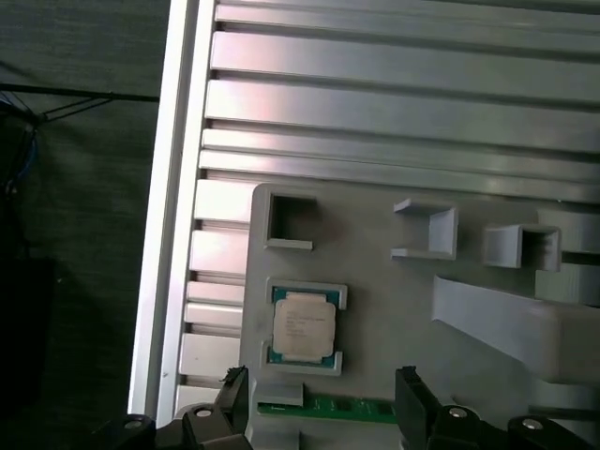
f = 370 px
Input: how far away is the cpu at column 304, row 327 from the camera in this shot
(in meters) Return JSON.
Output: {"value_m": 0.262}
Input: Next, the distance between the green circuit strip at column 350, row 406 and the cpu at column 304, row 327. (in meters) Return JSON.
Output: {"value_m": 0.065}
Input: So how far away from us is pixel column 357, row 383 in this picture, in meters? Return JSON.
Output: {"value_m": 0.276}
Input: Give me the depth of pixel column 474, row 310. (in meters) Return JSON.
Output: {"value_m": 0.217}
